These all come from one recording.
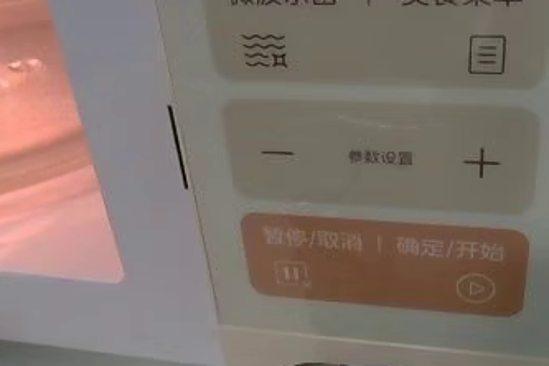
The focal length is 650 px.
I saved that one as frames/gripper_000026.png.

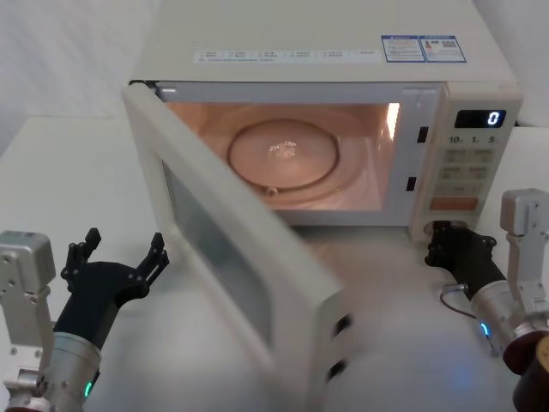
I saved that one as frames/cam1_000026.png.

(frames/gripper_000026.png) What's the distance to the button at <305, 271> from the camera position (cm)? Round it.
It's roughly 14 centimetres from the lens.
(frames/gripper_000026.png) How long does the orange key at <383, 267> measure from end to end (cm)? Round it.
I'd say 6 centimetres.
